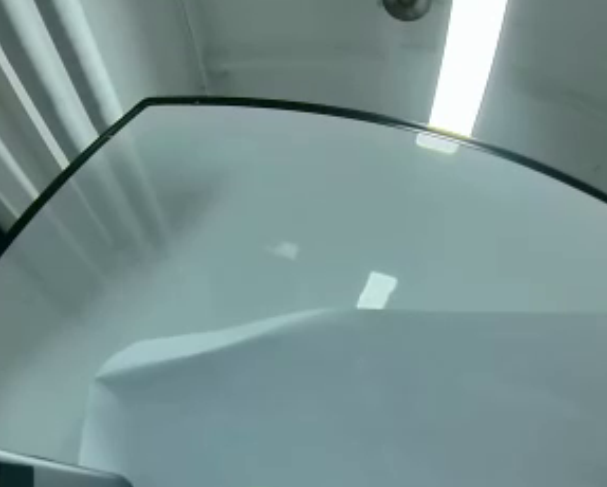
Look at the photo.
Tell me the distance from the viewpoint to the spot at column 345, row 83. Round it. 178 cm
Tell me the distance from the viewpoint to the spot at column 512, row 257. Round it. 25 cm
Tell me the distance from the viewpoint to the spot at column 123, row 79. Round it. 141 cm
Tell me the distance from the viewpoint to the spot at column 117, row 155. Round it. 35 cm
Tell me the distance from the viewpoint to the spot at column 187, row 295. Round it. 21 cm
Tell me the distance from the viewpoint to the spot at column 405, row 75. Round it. 167 cm
